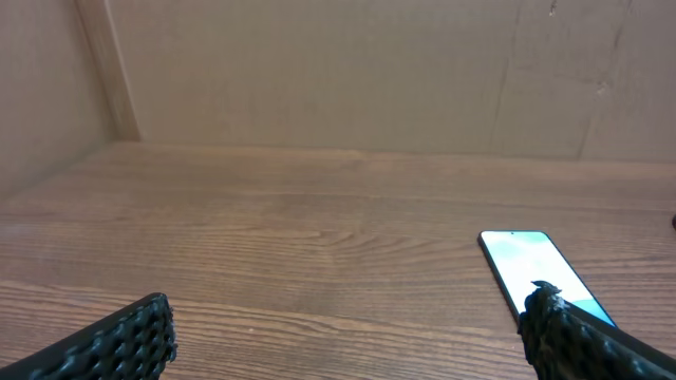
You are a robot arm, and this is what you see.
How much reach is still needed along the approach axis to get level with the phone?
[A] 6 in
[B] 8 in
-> [B]
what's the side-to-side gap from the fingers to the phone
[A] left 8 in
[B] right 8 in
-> [B]
